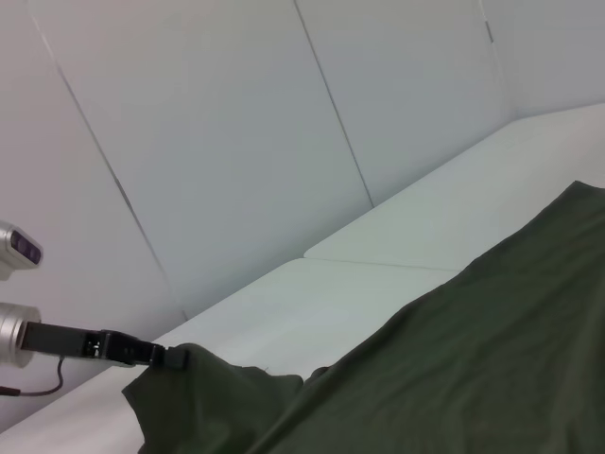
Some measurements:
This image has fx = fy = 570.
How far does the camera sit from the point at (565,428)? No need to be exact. I'd say 14 inches.
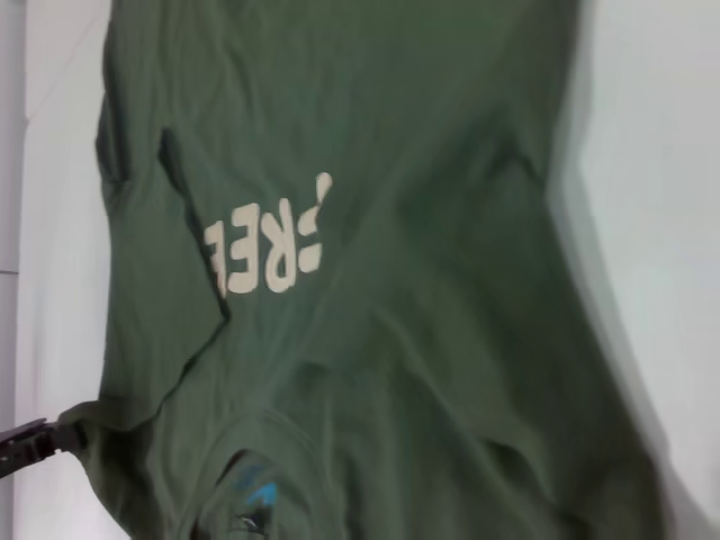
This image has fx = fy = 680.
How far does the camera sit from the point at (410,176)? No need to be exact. I'd say 11 inches.
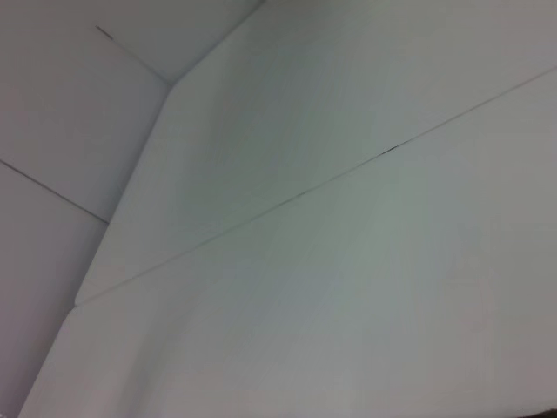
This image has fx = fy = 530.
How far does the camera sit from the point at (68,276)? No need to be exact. I'd say 39 inches.
